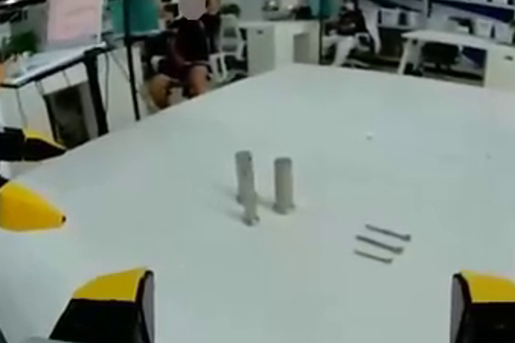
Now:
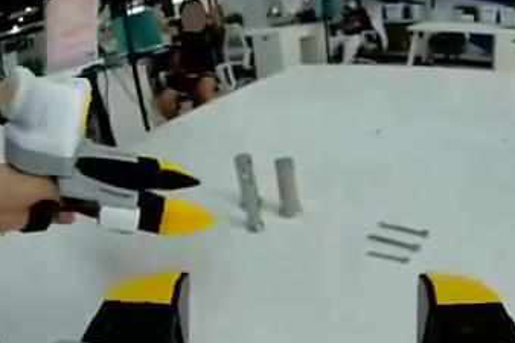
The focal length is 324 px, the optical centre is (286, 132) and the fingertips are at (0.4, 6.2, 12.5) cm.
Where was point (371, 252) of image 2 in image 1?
[358, 252]
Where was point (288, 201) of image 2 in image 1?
[283, 199]
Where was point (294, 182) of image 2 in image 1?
[291, 181]
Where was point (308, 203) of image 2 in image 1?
[301, 201]
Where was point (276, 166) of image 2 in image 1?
[275, 165]
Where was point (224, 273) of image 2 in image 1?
[218, 264]
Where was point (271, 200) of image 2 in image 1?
[267, 196]
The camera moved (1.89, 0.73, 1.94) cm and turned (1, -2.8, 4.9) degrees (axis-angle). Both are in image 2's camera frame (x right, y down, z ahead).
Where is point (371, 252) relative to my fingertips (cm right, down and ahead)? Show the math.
Same point in image 1: (358, 252)
Lens distortion: significant, but it mostly cancels in the depth
With the camera's turn undone = (358, 252) rotated by (-1, 2.8, -4.9) degrees = (386, 253)
Shift in x = 386 − 371 = 15 px
Pixels from centre = 386 − 286 = 100 px
Depth = (focal length × move right − pixels from centre × move ahead) / shift = (324 × 1.89 − 100 × 1.94) / 15 = (612.36 − 194) / 15 = 418.36 / 15 = 27.9 cm
Right of the camera ≈ 7.9 cm
Down from the camera ≈ 11.1 cm
Offset = (right, down, depth) − fingertips = (7.9, 11.1, 27.9) − (0.4, 6.2, 12.5) = (7.5, 4.9, 15.4) cm
Would the fingertips close on that exact spot? no
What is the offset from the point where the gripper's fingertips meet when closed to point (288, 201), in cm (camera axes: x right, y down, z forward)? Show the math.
Same point in image 1: (283, 199)
Lens distortion: small
With the camera's turn undone = (283, 199) rotated by (-1, 2.8, -4.9) degrees = (305, 204)
Shift in x = 305 − 288 = 17 px
Pixels from centre = 305 − 286 = 19 px
Depth = (focal length × move right − pixels from centre × move ahead) / shift = (324 × 1.89 − 19 × 1.94) / 17 = (612.36 − 36.86) / 17 = 575.5 / 17 = 33.9 cm
Right of the camera = (x − centre x) × depth / focal length = (288 − 286) × 33.9 / 324 = 0.2 cm
Down from the camera = (y − centre y) × depth / focal length = (201 − 132) × 33.9 / 324 = 7.2 cm
Offset = (right, down, depth) − fingertips = (0.2, 7.2, 33.9) − (0.4, 6.2, 12.5) = (-0.2, 1.0, 21.4) cm
Would the fingertips close on that exact spot? no
